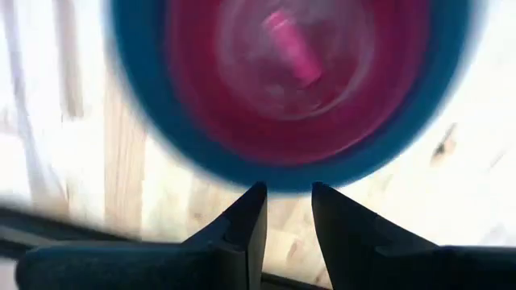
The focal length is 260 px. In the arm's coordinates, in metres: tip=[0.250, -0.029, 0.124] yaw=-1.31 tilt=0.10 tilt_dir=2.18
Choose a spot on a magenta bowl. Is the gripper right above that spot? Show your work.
Magenta bowl: pixel (298, 89)
Where the gripper would land: (286, 112)
Error right in the image ≈ 0.010 m
Error up in the image ≈ 0.021 m
Image right, in the arm's axes = (cos(yaw), sin(yaw)) = (cos(-1.31), sin(-1.31)) = (0.258, -0.966)
Image up, in the arm's axes = (-sin(yaw), cos(yaw)) = (0.966, 0.258)
Move = error right · image right + error up · image up = 0.010 · (0.258, -0.966) + 0.021 · (0.966, 0.258) = (0.023, -0.004) m
New position = tip + move = (0.250, -0.029) + (0.023, -0.004) = (0.273, -0.033) m
Distance to move = √(0.023² + (-0.004)²) = 0.023 m
Lined up (within 0.02 m)? 0.023 ≥ 0.02, so no
